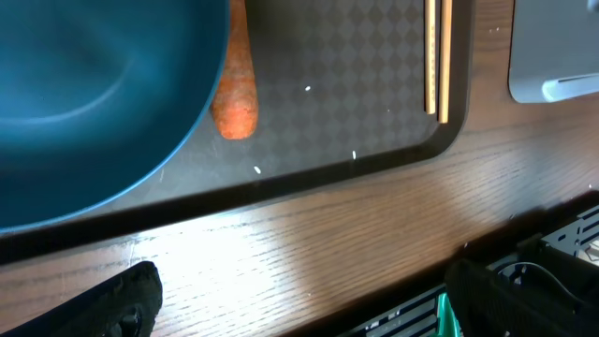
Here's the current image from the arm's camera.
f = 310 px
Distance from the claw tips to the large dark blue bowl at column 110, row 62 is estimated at 159mm.
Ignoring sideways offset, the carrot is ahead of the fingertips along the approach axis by 104mm.
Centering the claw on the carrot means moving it 37mm to the left and 32mm up.
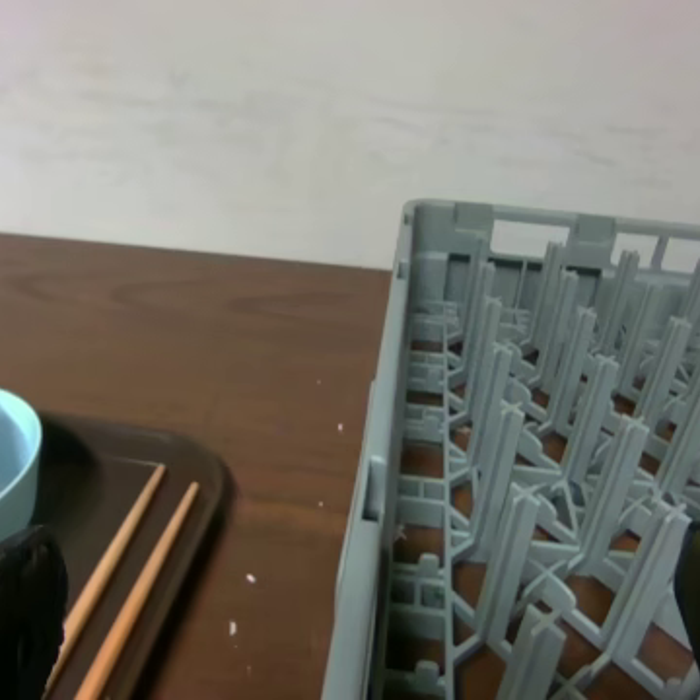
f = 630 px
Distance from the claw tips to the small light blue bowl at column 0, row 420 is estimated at 278mm.
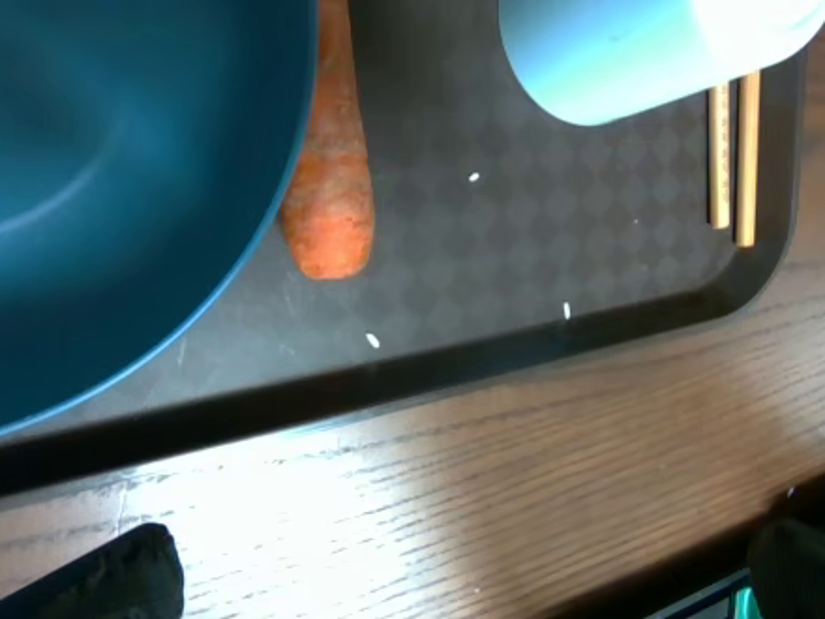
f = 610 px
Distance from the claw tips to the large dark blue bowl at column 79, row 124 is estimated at 159mm.
